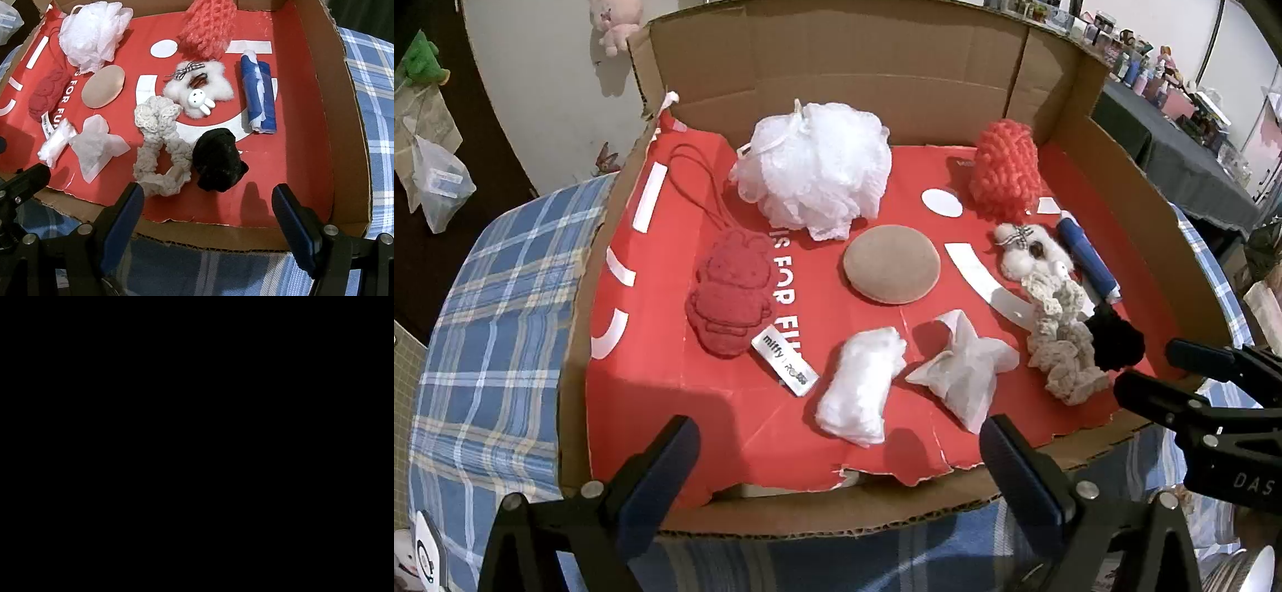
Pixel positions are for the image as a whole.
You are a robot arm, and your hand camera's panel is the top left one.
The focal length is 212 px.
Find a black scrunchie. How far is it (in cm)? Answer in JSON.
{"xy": [216, 160], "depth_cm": 13.2}
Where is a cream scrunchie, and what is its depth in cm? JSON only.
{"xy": [160, 148], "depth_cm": 16.9}
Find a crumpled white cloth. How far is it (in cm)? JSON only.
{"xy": [95, 148], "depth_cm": 16.0}
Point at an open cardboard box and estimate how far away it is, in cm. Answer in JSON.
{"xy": [327, 83], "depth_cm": 13.0}
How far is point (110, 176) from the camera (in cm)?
16.4
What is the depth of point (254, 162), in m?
0.158
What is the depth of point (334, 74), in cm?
11.7
